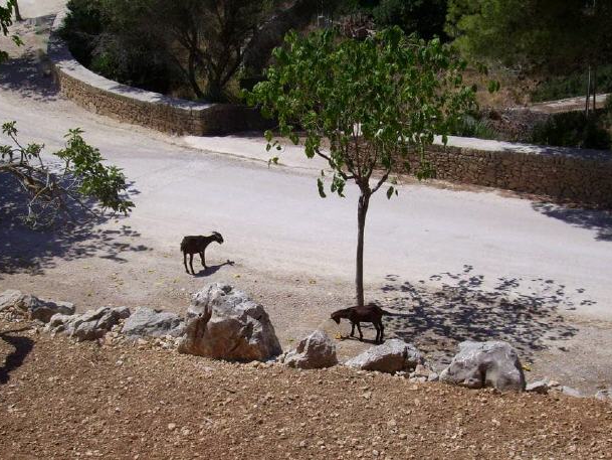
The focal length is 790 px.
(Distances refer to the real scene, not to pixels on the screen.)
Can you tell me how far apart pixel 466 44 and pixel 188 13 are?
8873 millimetres

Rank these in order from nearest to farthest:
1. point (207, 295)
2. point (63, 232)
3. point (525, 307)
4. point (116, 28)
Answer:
point (207, 295) < point (525, 307) < point (63, 232) < point (116, 28)

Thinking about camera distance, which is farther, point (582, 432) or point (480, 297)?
point (480, 297)

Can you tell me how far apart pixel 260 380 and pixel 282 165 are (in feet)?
38.8

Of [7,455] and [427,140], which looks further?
[427,140]

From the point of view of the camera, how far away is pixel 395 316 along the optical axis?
12.3 m

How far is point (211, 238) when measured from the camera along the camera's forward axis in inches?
546

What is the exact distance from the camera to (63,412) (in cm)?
791

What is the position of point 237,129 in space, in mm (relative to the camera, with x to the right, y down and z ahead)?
(-1958, -2880, 22772)

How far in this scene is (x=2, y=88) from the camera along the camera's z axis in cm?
2611

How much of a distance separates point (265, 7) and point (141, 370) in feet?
53.6

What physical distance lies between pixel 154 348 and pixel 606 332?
21.5 feet

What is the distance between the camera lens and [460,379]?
8.41 meters

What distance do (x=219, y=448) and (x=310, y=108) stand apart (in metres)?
5.85

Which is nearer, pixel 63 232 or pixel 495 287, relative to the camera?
pixel 495 287

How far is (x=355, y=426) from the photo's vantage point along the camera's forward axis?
7510mm

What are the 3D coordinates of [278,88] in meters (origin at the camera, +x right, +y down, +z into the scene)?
(-0.38, -1.96, 11.02)

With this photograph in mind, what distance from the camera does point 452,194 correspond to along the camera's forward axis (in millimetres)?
17802

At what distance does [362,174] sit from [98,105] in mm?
14682

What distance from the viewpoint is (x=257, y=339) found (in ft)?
30.2

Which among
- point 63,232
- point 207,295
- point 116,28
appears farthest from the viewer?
point 116,28

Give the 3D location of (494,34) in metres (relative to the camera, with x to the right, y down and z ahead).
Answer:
(4.09, -4.22, 17.19)

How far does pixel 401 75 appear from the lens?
11004 millimetres
